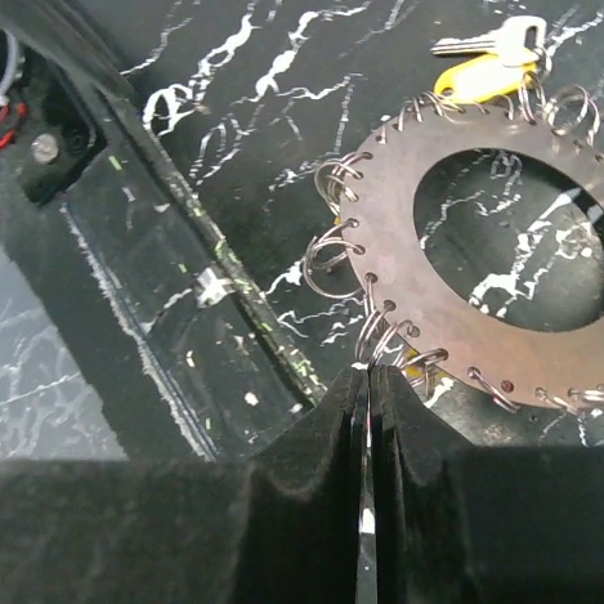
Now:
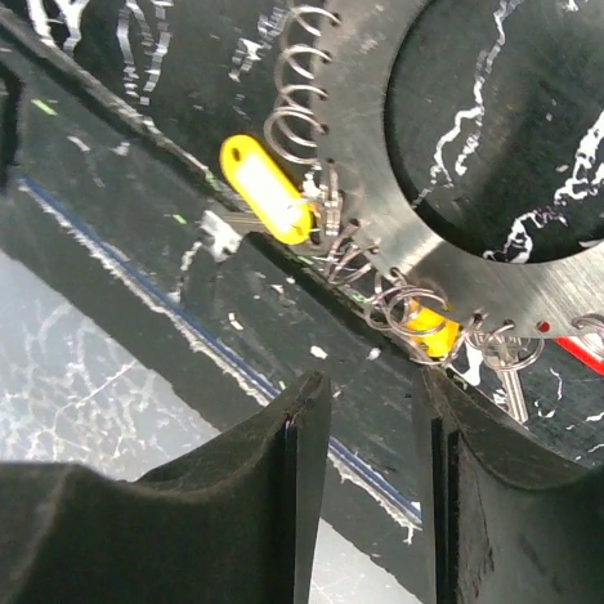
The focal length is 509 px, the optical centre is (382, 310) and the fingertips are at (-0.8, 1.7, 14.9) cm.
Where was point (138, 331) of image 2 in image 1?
[97, 347]
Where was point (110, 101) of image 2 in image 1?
[169, 175]
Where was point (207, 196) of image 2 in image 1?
[212, 259]
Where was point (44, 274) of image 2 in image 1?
[34, 280]
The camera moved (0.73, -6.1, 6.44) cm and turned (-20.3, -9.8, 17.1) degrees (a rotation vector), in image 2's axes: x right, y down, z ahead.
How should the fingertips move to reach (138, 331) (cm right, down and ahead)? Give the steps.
Same point in image 1: (97, 347)
Lens distortion: small
Without the rotation = (97, 347) rotated by (20.3, 9.8, -17.1) degrees = (195, 236)
Shift in y = 236 - 331 = -95 px
Pixels from centre = 236 - 310 = -74 px
Depth = (focal length · move down - pixels from centre · move ahead) / shift = (509 · (-6.1) - (-74) · 6.44) / (-95) = (-3104.9 - (-476.56)) / (-95) = -2628.34 / (-95) = 27.7 cm
Right of the camera = (x - centre x) · depth / focal length = (138 - 382) · 27.7 / 509 = -13.3 cm
Down from the camera = (y - centre y) · depth / focal length = (331 - 310) · 27.7 / 509 = 1.1 cm
From the fingertips = (right, down, depth) - fingertips = (-13.3, 1.1, 27.7) - (-0.8, 1.7, 14.9) = (-12.5, -0.6, 12.8) cm
Between the fingers? no
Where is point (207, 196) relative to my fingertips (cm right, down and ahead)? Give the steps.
Same point in image 1: (212, 259)
Lens distortion: small
Without the rotation = (212, 259) rotated by (20.3, 9.8, -17.1) degrees = (259, 115)
Shift in y = 115 - 196 = -81 px
Pixels from centre = 115 - 310 = -195 px
Depth = (focal length · move down - pixels from centre · move ahead) / shift = (509 · (-6.1) - (-195) · 6.44) / (-81) = (-3104.9 - (-1255.8)) / (-81) = -1849.1 / (-81) = 22.8 cm
Right of the camera = (x - centre x) · depth / focal length = (207 - 382) · 22.8 / 509 = -7.8 cm
Down from the camera = (y - centre y) · depth / focal length = (196 - 310) · 22.8 / 509 = -5.1 cm
From the fingertips = (right, down, depth) - fingertips = (-7.8, -5.1, 22.8) - (-0.8, 1.7, 14.9) = (-7.0, -6.8, 7.9) cm
Between the fingers? no
